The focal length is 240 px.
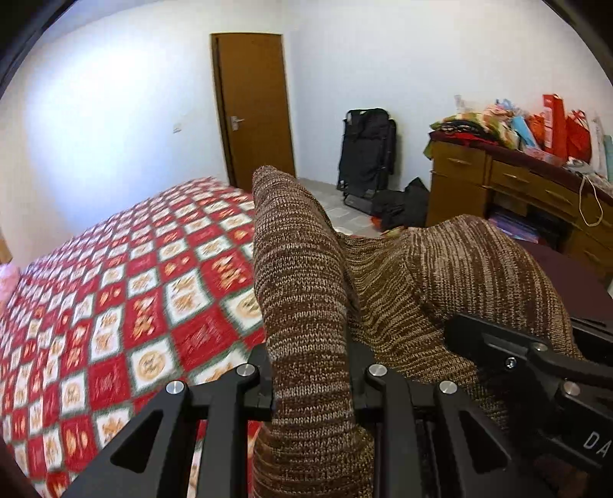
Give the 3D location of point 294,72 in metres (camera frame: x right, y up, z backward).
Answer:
(-0.162, 2.201, -2.053)

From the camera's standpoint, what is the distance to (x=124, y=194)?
164.1 centimetres

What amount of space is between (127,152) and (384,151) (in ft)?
7.446

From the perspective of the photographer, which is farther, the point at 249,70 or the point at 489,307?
the point at 249,70

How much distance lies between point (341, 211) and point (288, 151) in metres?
1.144

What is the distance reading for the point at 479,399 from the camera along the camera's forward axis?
0.244ft

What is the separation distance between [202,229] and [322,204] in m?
1.828

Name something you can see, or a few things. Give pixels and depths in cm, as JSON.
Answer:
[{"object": "black folded chair", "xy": [366, 148], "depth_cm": 175.9}, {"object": "brown knitted garment", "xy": [302, 268], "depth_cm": 9.9}, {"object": "brown door", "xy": [254, 107], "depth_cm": 208.1}, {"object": "wooden dresser", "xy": [497, 184], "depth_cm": 78.4}]

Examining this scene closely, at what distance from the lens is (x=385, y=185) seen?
1.801m

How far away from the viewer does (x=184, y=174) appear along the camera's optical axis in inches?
78.82

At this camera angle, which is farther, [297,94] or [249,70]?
[297,94]

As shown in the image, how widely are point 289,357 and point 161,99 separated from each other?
2.539 metres

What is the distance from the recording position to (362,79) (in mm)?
1533

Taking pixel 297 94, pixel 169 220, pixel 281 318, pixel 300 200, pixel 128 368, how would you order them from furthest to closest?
pixel 297 94 > pixel 169 220 > pixel 128 368 > pixel 300 200 > pixel 281 318

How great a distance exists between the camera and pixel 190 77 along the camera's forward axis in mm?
1549

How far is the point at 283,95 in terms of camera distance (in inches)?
87.32

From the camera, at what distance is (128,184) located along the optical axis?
1.641m

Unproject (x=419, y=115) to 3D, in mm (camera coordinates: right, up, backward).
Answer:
(813, 1098, -1341)
